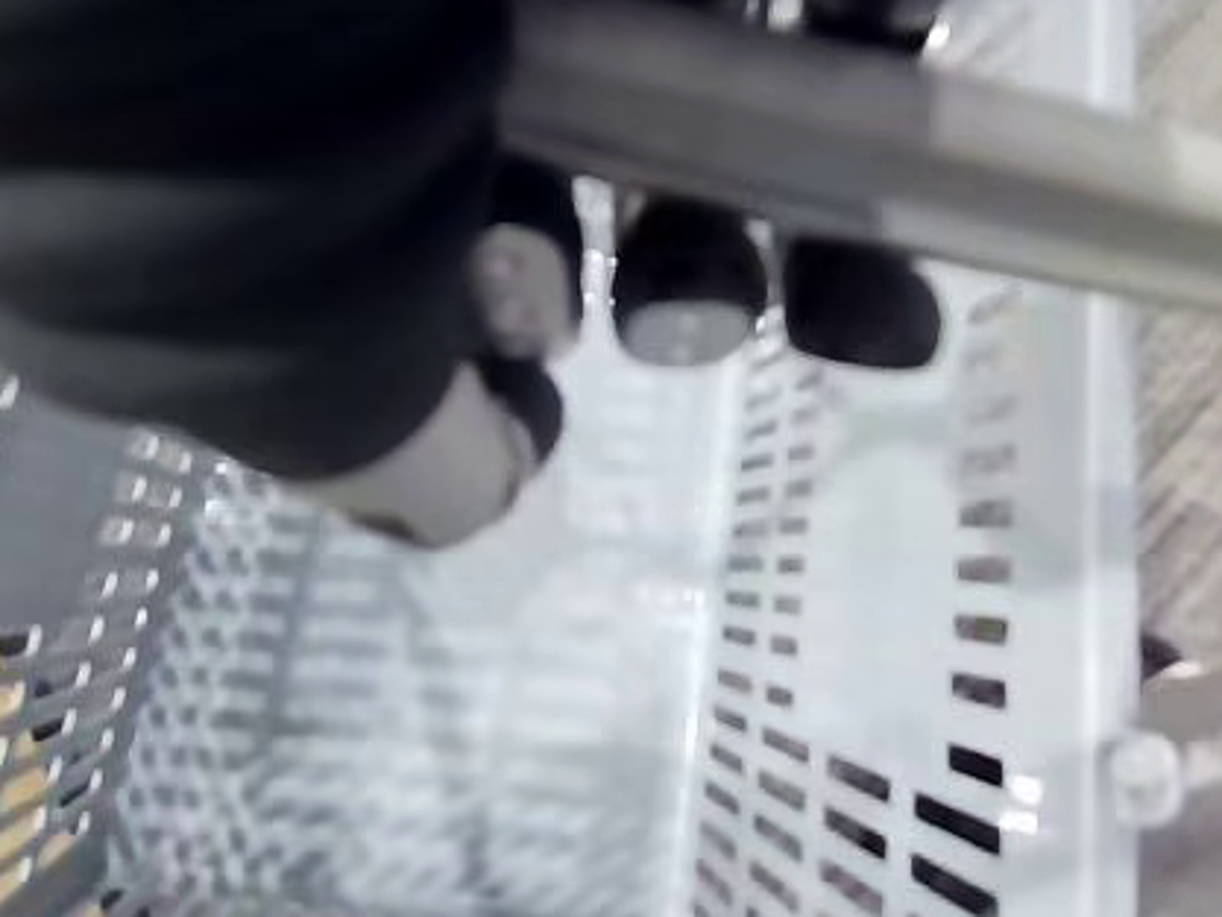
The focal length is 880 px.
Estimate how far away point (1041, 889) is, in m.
0.171
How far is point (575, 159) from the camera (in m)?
0.074
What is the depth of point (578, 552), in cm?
34.4
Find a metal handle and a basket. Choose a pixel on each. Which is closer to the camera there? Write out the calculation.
Metal handle: pixel (994, 174), depth ≈ 7.3 cm
Basket: pixel (874, 584), depth ≈ 24.6 cm
Compare the depths: 7.3 < 24.6
Answer: metal handle
